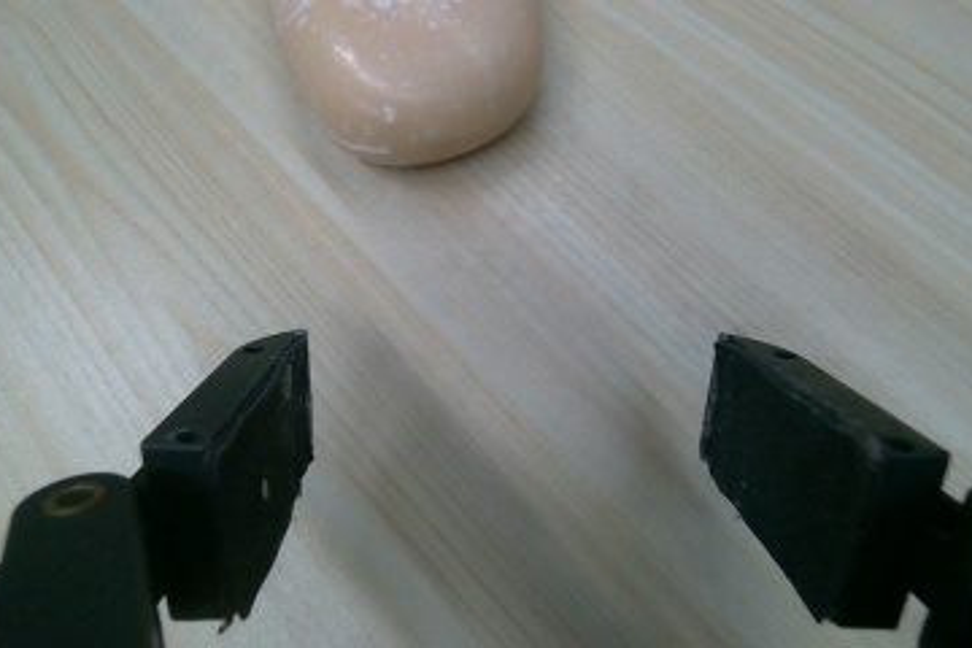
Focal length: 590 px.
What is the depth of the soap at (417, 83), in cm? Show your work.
Real size ≈ 5.1 cm
Endpoints: (295, 83), (538, 83)
Size in pixels = 538 - 295 = 243 px
Depth = focal length · real size / size in pixels = 590 · 5.1 / 243 = 12.4 cm
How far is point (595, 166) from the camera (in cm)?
13.5
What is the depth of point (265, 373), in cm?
7.8
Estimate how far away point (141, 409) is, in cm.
12.7
